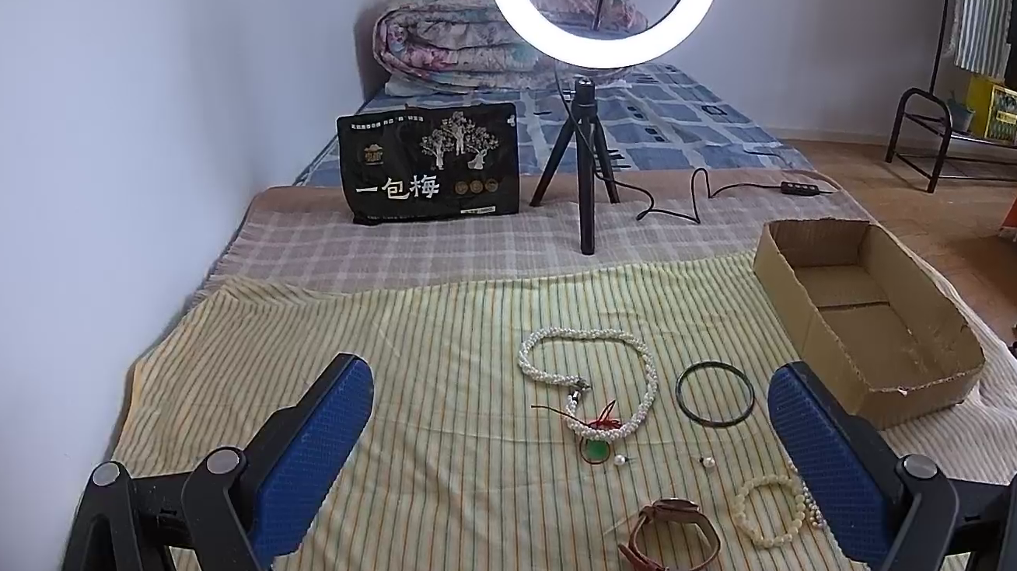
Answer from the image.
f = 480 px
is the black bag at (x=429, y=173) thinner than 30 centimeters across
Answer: yes
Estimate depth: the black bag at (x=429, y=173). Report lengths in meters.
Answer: about 0.592 meters
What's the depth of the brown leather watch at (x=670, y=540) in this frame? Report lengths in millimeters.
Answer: about 262 millimeters
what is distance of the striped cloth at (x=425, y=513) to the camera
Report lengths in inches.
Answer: about 10.7 inches
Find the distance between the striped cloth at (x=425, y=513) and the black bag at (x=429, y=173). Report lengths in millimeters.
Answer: about 420 millimeters
